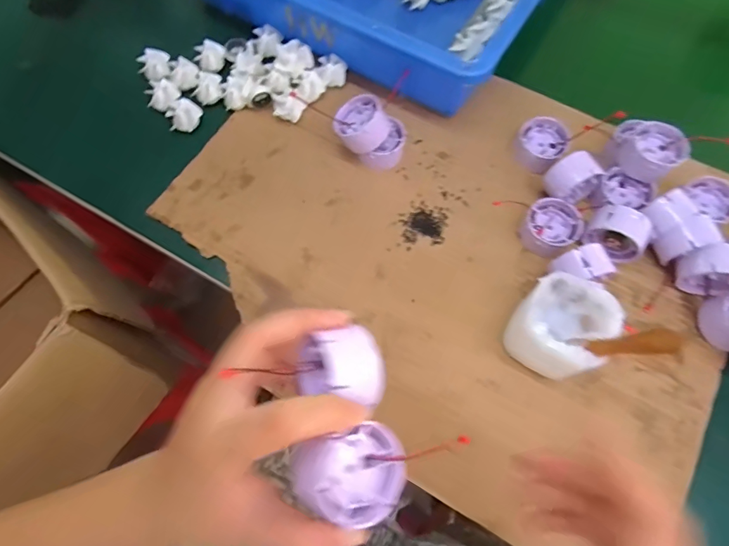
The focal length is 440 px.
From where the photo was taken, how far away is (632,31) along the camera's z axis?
36.38 inches

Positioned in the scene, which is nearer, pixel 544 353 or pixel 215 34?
pixel 544 353

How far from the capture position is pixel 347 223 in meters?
0.411

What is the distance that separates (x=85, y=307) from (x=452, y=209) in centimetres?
35.1

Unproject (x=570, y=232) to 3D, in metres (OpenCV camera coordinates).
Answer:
(0.181, -0.036, 0.383)

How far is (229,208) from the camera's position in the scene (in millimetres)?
416

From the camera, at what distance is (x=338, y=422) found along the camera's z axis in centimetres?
20.1

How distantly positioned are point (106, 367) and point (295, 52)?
353 millimetres

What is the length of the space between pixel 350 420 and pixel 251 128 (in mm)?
351

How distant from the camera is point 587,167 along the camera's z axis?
1.228ft

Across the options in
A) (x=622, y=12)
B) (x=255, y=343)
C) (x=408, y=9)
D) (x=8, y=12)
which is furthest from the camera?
(x=622, y=12)

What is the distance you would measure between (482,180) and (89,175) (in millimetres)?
668

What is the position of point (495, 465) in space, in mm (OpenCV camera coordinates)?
(99, 146, 329)

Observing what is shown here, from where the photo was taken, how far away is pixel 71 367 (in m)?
0.377

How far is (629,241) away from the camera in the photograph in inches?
14.46

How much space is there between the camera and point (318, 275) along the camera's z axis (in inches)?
15.46

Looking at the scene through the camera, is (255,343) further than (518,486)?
No

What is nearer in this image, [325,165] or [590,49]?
[325,165]

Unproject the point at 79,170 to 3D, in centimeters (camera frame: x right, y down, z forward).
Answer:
(-47.5, -17.2, 72.5)

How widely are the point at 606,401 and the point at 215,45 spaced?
510 mm

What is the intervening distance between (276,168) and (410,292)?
0.186 m

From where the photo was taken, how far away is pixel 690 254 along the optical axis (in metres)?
0.355

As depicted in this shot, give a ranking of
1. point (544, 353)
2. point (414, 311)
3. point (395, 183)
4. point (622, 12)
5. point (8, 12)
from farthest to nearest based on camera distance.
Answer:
1. point (622, 12)
2. point (8, 12)
3. point (395, 183)
4. point (414, 311)
5. point (544, 353)
